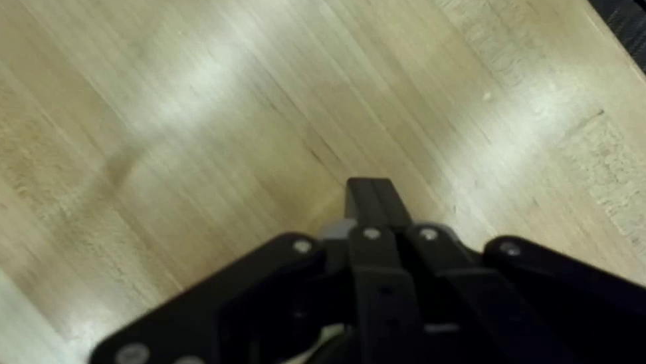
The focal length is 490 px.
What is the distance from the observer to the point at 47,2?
0.600ft

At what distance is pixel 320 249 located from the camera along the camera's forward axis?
0.392ft

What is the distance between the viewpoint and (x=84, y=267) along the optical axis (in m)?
0.195

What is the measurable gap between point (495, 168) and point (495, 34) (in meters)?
0.055

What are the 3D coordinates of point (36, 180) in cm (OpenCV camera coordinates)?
(-11.6, -0.1, 18.9)

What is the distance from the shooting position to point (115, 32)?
187mm

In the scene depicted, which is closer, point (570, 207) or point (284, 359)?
point (284, 359)

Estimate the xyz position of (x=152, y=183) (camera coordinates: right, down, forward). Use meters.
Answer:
(-0.070, 0.001, 0.194)

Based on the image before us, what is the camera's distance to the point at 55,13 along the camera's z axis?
0.184m

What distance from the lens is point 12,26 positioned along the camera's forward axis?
0.183 metres

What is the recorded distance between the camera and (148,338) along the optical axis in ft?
0.283

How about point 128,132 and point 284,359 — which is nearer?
point 284,359

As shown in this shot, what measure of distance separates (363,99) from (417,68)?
0.083 ft

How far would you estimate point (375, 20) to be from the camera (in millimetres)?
196

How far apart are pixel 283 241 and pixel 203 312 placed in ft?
0.100

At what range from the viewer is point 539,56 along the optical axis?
8.06 inches

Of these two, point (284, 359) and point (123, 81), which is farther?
point (123, 81)

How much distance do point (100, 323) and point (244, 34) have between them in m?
0.132

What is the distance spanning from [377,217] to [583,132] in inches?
4.73

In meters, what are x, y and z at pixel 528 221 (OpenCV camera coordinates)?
(0.085, 0.016, 0.211)

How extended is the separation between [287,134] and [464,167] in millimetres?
75

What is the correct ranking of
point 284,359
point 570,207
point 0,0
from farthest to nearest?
point 570,207 > point 0,0 > point 284,359

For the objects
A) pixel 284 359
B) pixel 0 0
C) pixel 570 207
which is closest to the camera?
pixel 284 359
